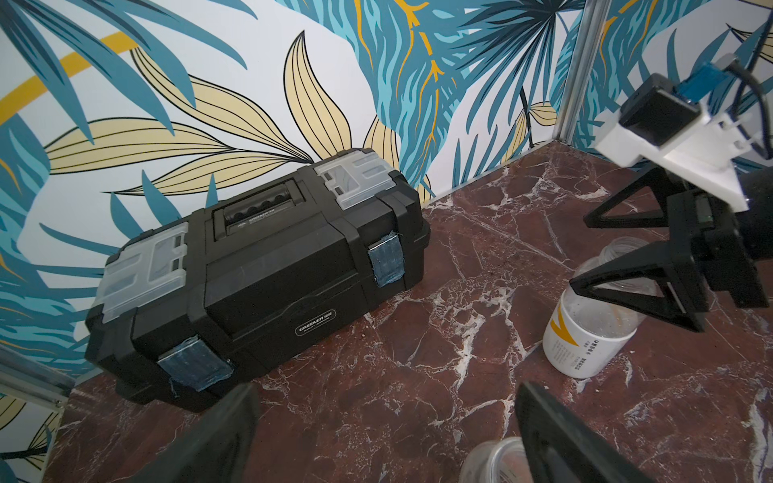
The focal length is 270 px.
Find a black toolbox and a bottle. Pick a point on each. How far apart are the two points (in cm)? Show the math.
Black toolbox: at (232, 287), depth ≈ 29.8 cm
Bottle: at (592, 327), depth ≈ 27.4 cm
Offset in the image plane ≈ 37.9 cm
Depth offset = 29.8 − 27.4 = 2.4 cm
Distance = √(offset in the image plane² + depth offset²) = √(37.9² + 2.4²) = 38.0 cm
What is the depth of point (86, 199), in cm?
36.1
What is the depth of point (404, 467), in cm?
30.7
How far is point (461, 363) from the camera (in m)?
0.37
